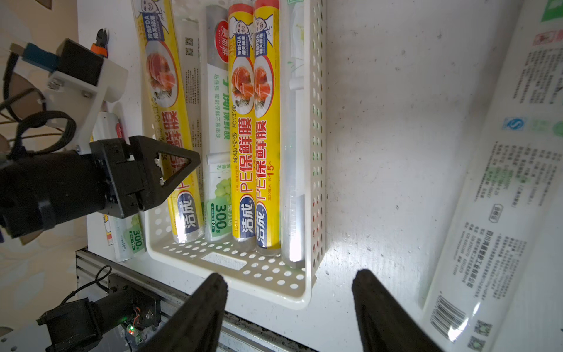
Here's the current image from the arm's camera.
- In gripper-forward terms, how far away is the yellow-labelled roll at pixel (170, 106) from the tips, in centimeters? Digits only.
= 19.4
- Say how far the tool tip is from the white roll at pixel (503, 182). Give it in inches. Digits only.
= 6.9
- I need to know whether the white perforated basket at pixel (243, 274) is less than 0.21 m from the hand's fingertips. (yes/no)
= Yes.
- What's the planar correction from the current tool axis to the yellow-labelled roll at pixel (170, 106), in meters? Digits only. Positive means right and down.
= -0.144, -0.048
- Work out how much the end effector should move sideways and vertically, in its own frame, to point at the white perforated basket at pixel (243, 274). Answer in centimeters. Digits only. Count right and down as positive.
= -4.6, 10.9
